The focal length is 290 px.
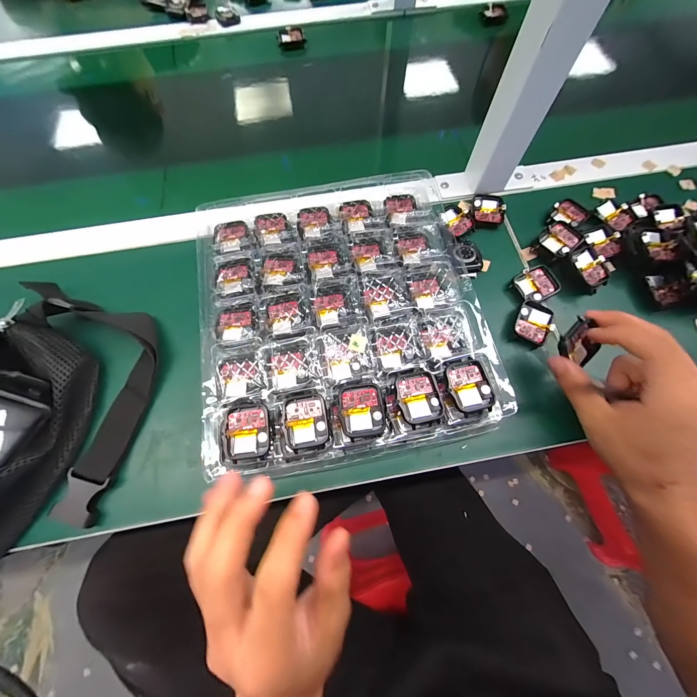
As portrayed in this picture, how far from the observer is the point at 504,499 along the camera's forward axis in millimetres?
934

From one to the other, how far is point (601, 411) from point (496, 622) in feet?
0.879

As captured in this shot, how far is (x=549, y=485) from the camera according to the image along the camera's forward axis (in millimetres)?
962

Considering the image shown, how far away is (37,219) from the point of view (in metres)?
1.580

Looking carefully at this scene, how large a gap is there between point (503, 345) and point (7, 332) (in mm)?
482

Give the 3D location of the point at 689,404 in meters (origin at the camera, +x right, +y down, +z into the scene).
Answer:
(0.239, 0.039, 0.206)

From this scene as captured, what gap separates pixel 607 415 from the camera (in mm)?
234

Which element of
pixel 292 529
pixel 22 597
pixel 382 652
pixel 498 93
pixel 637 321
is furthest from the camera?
pixel 22 597

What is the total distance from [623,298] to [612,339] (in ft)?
0.509

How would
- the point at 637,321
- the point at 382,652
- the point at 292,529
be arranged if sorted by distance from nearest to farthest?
the point at 292,529 → the point at 637,321 → the point at 382,652

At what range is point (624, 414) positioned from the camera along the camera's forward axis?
0.739 feet

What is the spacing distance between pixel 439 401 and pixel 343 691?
368mm

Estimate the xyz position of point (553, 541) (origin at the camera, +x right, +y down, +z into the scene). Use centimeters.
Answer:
(62.2, 58.6, 89.3)

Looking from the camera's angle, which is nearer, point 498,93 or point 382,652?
point 498,93

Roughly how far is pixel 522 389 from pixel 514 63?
30.3cm

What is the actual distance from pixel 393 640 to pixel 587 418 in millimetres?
342

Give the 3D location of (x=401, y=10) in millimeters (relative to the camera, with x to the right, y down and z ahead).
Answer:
(95, -607, 528)

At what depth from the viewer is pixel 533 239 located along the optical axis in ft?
1.108

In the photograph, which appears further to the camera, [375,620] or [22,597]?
[22,597]

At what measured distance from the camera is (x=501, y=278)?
329mm

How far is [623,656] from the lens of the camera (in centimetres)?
74.0

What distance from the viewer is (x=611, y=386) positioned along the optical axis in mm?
250

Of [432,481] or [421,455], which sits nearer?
[421,455]
